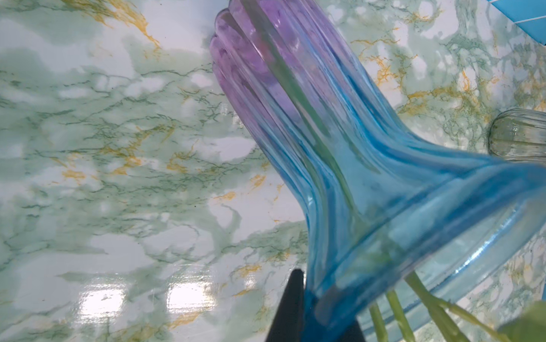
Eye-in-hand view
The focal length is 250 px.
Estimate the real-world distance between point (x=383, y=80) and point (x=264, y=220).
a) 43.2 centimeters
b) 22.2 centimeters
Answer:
b)
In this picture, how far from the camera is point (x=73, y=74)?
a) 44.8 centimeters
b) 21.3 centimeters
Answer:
b)
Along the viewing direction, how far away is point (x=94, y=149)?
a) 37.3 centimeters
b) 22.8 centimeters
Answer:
b)
